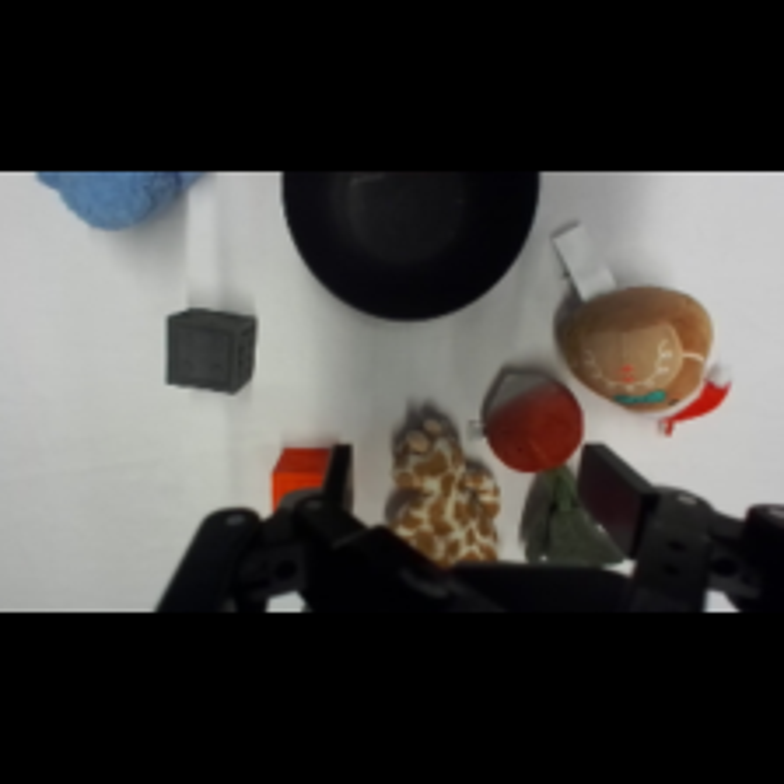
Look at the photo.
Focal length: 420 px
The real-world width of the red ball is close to 82 millimetres.
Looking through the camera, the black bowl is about 355 millimetres away.
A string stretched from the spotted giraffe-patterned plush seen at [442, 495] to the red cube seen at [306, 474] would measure 120 millimetres.
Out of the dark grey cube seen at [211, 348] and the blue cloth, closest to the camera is the blue cloth.
